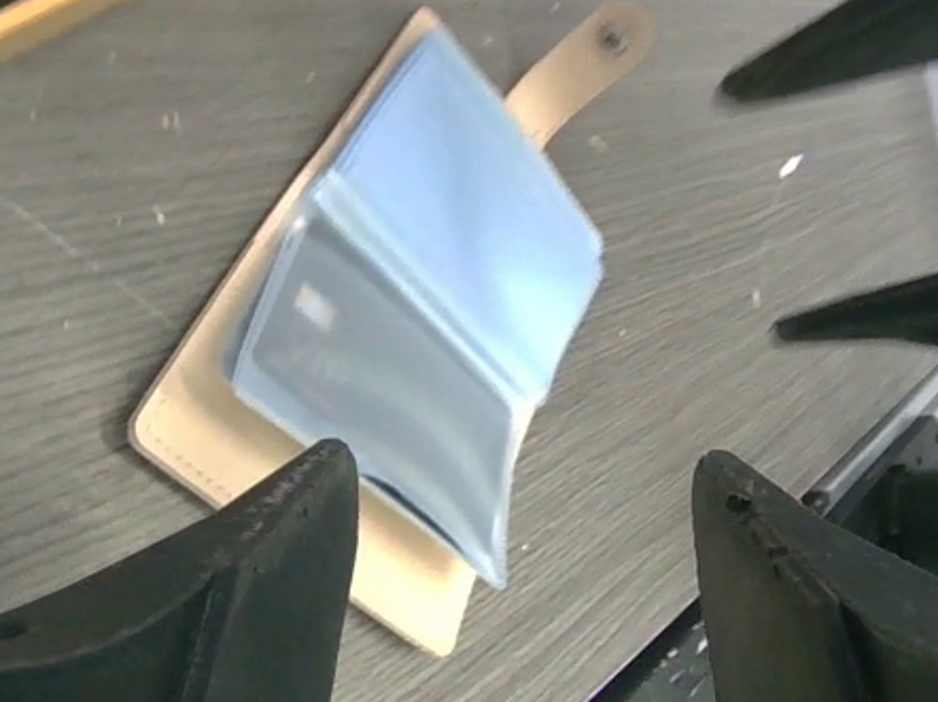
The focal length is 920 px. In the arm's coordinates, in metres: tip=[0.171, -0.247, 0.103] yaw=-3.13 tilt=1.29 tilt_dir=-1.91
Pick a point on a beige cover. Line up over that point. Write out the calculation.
Beige cover: pixel (202, 435)
Spot straight below the gripper: (217, 501)
Gap right in the picture ~ -0.007 m
Gap up in the picture ~ 0.014 m
Picture right, in the arm's axes = (cos(yaw), sin(yaw)) = (cos(-3.13), sin(-3.13)) = (-1.000, -0.012)
Picture up, in the arm's axes = (-sin(yaw), cos(yaw)) = (0.012, -1.000)
Move = gap right * picture right + gap up * picture up = -0.007 * (-1.000, -0.012) + 0.014 * (0.012, -1.000) = (0.007, -0.014) m
New position = tip + move = (0.171, -0.247) + (0.007, -0.014) = (0.178, -0.261) m
Distance to move = sqrt(0.007**2 + (-0.014)**2) = 0.016 m
Lined up to begin with (within 0.02 m)? 0.016 < 0.02, so yes
